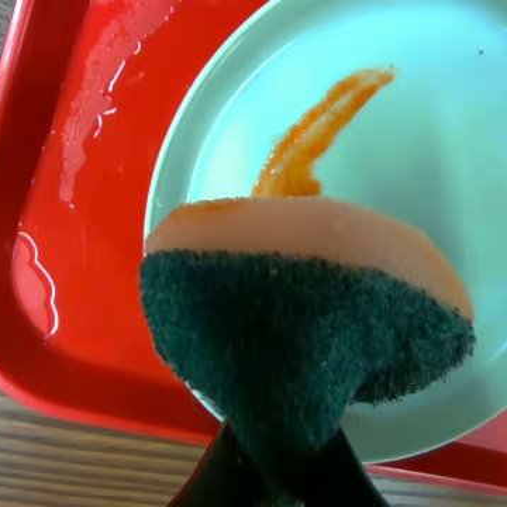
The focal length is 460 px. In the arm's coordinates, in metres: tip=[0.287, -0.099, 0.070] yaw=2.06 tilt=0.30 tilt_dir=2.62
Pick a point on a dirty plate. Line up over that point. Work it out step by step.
Dirty plate: at (485, 149)
Going straight down, the gripper lands at: (227, 284)
Error right in the image ≈ 0.098 m
Error up in the image ≈ 0.048 m
Image right, in the arm's axes = (cos(yaw), sin(yaw)) = (cos(2.06), sin(2.06)) = (-0.470, 0.883)
Image up, in the arm's axes = (-sin(yaw), cos(yaw)) = (-0.883, -0.470)
Move = error right × image right + error up × image up = 0.098 × (-0.470, 0.883) + 0.048 × (-0.883, -0.470) = (-0.088, 0.064) m
New position = tip + move = (0.287, -0.099) + (-0.088, 0.064) = (0.199, -0.035) m
Distance to move = √((-0.088)² + 0.064²) = 0.109 m
Lined up before the move (within 0.02 m)? 0.109 ≥ 0.02, so no
